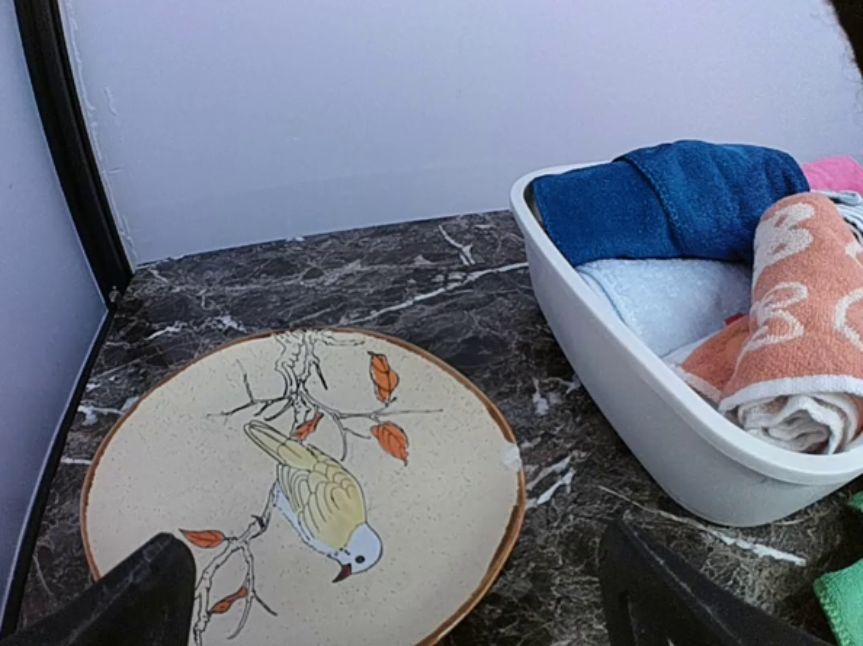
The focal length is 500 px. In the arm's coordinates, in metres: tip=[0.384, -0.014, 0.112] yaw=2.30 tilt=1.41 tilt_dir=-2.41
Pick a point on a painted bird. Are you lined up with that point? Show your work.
Painted bird: pixel (304, 494)
Going straight down, the gripper lands: below the image
Error right in the image ≈ -0.046 m
Error up in the image ≈ 0.081 m
Image right, in the arm's axes = (cos(yaw), sin(yaw)) = (cos(2.30), sin(2.30)) = (-0.666, 0.746)
Image up, in the arm's axes = (-sin(yaw), cos(yaw)) = (-0.746, -0.666)
Move = error right × image right + error up × image up = -0.046 × (-0.666, 0.746) + 0.081 × (-0.746, -0.666) = (-0.030, -0.088) m
Target = tip + move = (0.384, -0.014) + (-0.030, -0.088) = (0.354, -0.102) m
Length of the move = √((-0.030)² + (-0.088)²) = 0.093 m
Lined up (within 0.02 m)? 0.093 ≥ 0.02, so no
